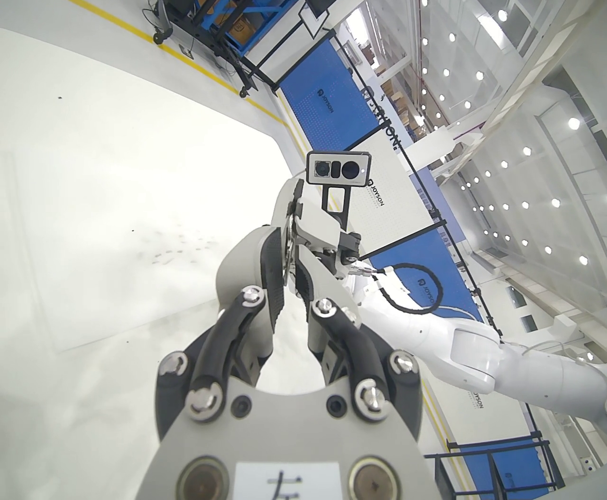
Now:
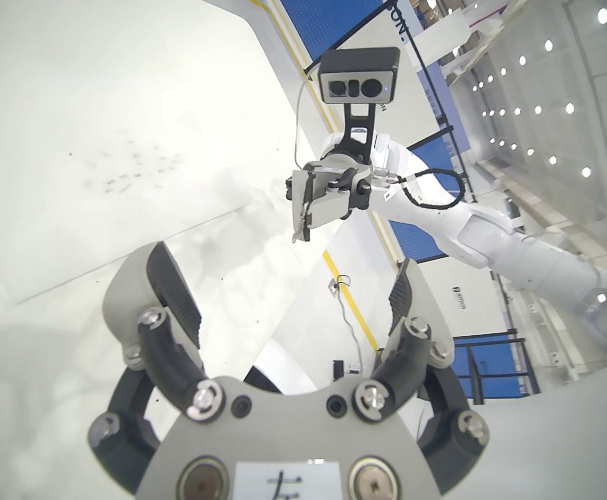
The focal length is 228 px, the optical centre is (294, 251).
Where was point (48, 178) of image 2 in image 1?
[112, 247]
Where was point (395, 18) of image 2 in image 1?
[389, 134]
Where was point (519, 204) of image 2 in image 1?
[523, 293]
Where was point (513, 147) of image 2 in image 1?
[507, 238]
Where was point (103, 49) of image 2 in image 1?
[170, 155]
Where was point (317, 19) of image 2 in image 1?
[326, 135]
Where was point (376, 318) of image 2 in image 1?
hidden
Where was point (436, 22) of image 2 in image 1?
[424, 136]
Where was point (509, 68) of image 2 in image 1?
[492, 171]
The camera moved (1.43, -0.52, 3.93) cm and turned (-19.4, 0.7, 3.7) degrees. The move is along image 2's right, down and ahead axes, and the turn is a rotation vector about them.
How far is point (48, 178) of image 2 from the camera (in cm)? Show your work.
Same point in image 1: (112, 247)
Lens distortion: too large to triangulate
Depth ~ 18.5 cm
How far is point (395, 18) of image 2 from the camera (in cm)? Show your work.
Same point in image 1: (389, 134)
Lens distortion: too large to triangulate
Depth ~ 191.4 cm
